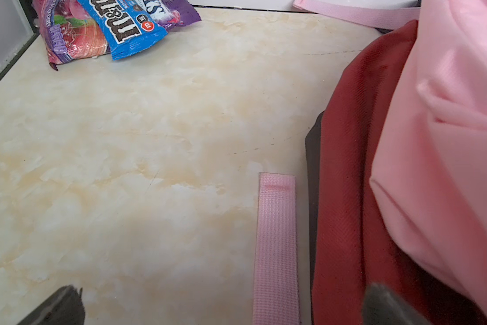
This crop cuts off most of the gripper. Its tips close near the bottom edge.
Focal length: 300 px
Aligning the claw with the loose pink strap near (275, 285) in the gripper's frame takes 0.034 metres to the right and 0.061 metres down.
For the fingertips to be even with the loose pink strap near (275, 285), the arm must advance 0.056 metres.
